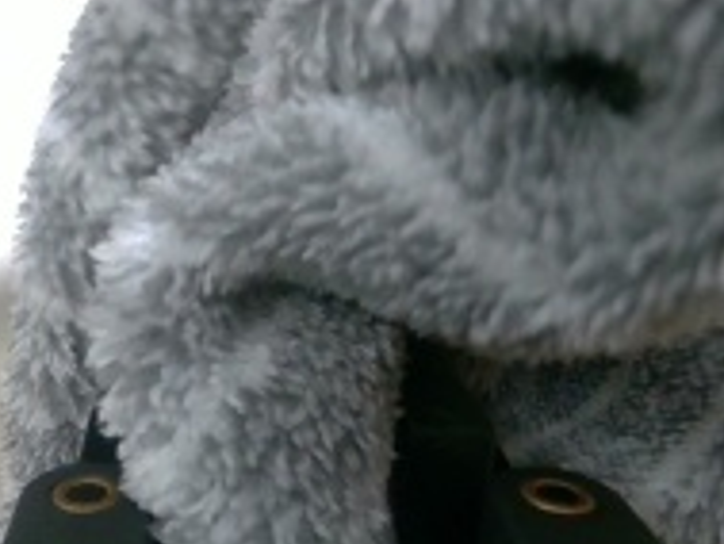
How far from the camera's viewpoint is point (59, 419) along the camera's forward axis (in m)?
0.088

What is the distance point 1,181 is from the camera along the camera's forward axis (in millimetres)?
217

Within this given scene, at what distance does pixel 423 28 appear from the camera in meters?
0.070

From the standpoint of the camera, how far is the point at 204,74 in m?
0.079

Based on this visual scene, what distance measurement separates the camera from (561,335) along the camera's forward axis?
73 mm

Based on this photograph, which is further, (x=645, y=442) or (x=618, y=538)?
(x=645, y=442)

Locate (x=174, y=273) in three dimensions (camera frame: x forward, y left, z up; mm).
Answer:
(73, 17, 0)

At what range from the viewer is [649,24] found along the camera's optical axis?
6.8 cm

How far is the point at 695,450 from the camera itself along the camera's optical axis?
0.388 feet

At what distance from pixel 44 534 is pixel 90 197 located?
1.31 inches

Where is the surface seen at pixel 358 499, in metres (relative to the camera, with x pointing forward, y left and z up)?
(0.072, 0.000, -0.020)

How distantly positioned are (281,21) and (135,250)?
2.4cm

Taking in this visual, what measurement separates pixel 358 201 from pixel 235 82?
0.018 m

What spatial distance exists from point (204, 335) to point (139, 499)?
1.6 cm

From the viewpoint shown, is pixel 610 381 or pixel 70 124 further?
pixel 610 381

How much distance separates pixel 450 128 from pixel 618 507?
3.6 cm

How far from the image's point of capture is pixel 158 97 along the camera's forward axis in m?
0.079

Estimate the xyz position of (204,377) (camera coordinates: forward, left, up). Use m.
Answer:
(0.073, 0.014, -0.009)

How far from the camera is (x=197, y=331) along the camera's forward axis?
0.074 metres

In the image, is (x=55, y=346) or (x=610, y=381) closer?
(x=55, y=346)
